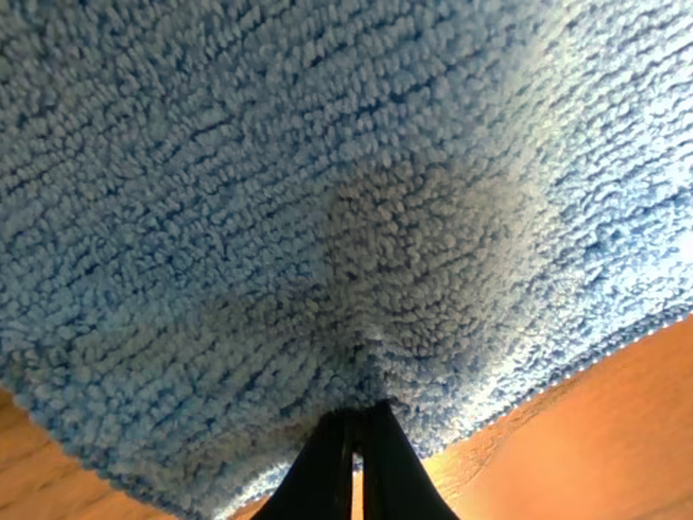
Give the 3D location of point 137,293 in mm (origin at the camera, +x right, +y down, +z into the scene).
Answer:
(-32, 5, 73)

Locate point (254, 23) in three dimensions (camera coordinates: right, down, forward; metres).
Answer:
(-0.012, -0.030, 0.060)

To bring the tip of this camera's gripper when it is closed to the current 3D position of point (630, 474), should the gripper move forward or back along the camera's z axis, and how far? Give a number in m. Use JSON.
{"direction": "forward", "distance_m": 0.019}

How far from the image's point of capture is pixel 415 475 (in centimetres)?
6.4

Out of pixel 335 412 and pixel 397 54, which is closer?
pixel 397 54

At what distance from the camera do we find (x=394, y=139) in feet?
0.223

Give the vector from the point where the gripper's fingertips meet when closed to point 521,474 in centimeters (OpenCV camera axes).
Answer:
(4.0, 1.6, 1.2)

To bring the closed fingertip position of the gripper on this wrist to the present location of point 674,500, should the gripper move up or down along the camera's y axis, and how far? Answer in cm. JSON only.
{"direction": "down", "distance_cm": 3.0}

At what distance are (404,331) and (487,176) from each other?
3.0 cm

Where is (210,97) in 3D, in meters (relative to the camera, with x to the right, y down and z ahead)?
(-0.018, -0.022, 0.063)

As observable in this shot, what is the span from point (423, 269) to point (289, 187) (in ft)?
0.084

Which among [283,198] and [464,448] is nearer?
[283,198]

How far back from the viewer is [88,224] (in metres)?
0.067

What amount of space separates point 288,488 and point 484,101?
0.060 m

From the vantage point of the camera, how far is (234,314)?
77 millimetres

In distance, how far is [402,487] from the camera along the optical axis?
6.1 centimetres

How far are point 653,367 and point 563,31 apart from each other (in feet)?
0.246

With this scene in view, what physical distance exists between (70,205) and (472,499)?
0.335 feet

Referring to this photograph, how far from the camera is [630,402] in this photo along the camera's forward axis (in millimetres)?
103

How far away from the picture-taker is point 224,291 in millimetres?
75

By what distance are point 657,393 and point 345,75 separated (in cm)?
9.8

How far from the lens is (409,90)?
6.5cm

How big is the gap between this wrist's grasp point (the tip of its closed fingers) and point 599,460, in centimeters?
6.3

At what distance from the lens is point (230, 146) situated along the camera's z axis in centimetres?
6.5
